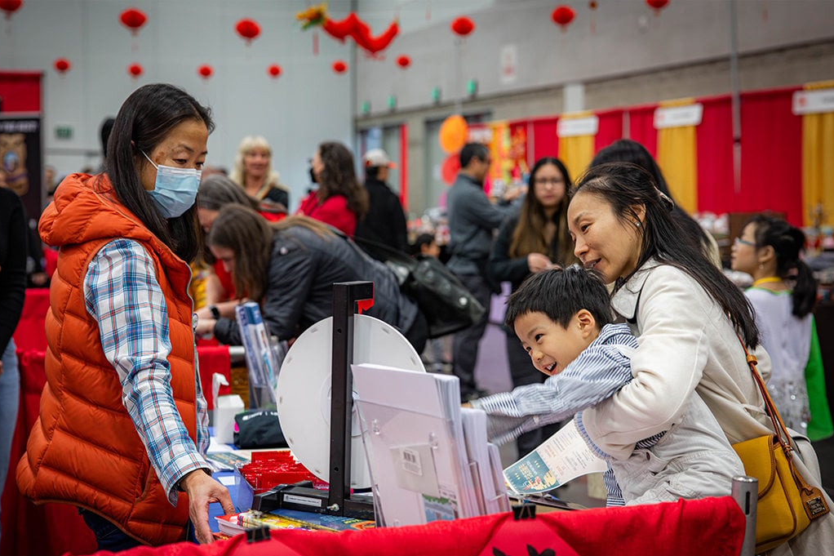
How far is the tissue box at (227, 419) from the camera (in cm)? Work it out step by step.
Edges: (234, 394), (218, 442)
Actual size ~ 14.1 cm
Size in pixels = sqrt((234 - 218)**2 + (442 - 394)**2) = 51 px
Focal length ~ 880 px
Distance from the camera = focal length * actual size / size in pixels = 880 * 14.1 / 51 = 243.3 cm
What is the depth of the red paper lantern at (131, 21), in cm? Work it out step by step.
Edges: (121, 11), (143, 27)
Actual size ~ 31.2 cm
Size in pixels = sqrt((143 - 121)**2 + (27 - 11)**2) = 27 px
Distance from the camera = focal length * actual size / size in pixels = 880 * 31.2 / 27 = 1016.9 cm
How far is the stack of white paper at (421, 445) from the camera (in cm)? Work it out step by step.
Edges: (384, 366), (412, 525)
Actual size ~ 22.7 cm
Size in pixels = sqrt((412 - 384)**2 + (525 - 366)**2) = 161 px
Distance from the camera = focal length * actual size / size in pixels = 880 * 22.7 / 161 = 124.1 cm
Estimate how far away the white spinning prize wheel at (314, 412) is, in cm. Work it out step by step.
Edges: (381, 320), (309, 471)
Actual size ~ 30.5 cm
Size in pixels = sqrt((381 - 309)**2 + (471 - 320)**2) = 167 px
Distance from the camera = focal length * actual size / size in pixels = 880 * 30.5 / 167 = 160.7 cm
